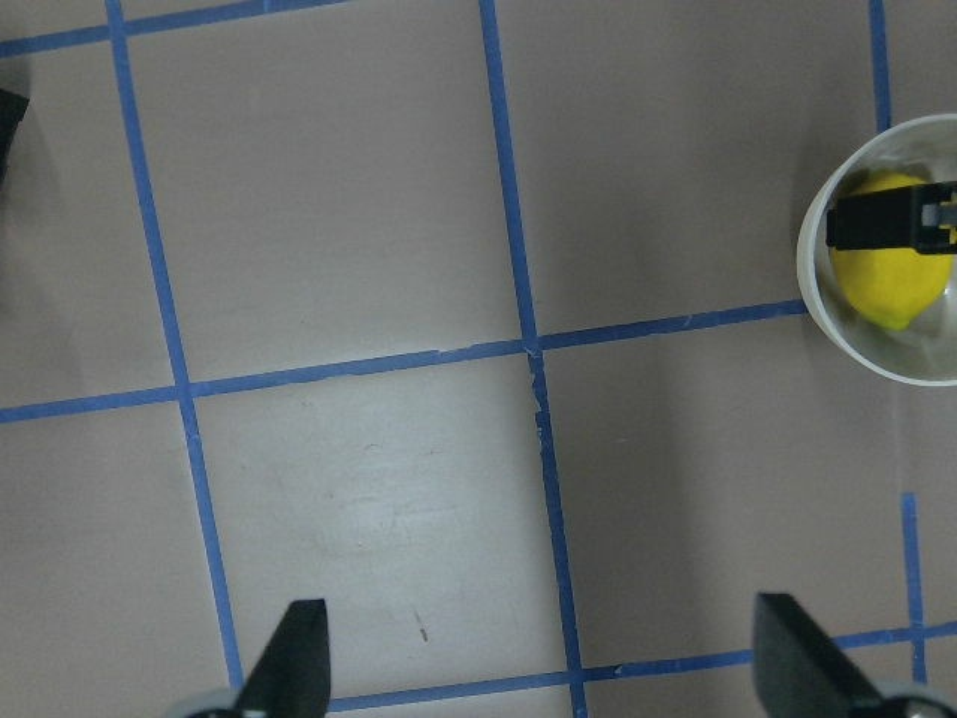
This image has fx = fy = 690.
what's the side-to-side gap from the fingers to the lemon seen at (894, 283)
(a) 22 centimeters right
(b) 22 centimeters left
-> a
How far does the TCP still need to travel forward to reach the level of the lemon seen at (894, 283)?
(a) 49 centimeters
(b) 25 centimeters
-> b
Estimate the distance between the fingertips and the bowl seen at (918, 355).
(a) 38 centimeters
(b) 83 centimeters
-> a
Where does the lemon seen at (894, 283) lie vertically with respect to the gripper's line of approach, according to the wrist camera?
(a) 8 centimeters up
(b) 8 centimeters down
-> a
